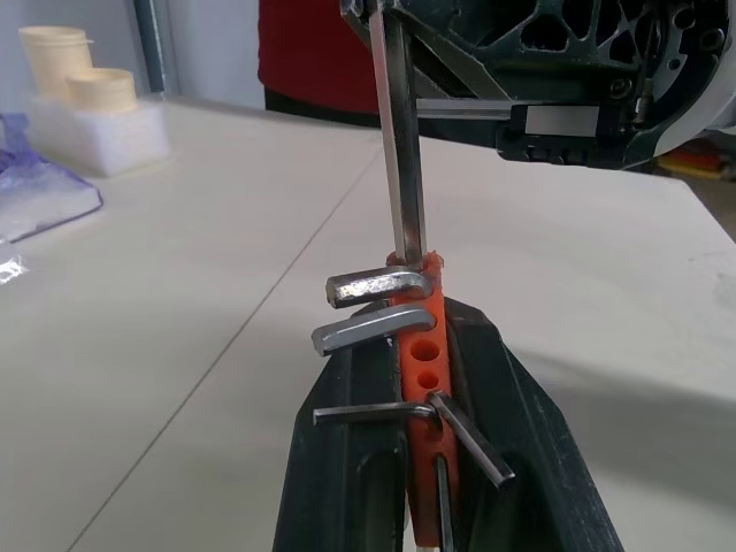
<question>Compared with pixel x=154, y=41, is pixel x=628, y=374 closer to the camera? (yes/no)</question>
<answer>yes</answer>
<question>Checking: how far is the hex key holder from my camera right now?</question>
<answer>Somewhere near 0.075 m.</answer>
<question>Give me the range from the camera to pixel x=85, y=39.</question>
<answer>Depth: 0.463 m.</answer>
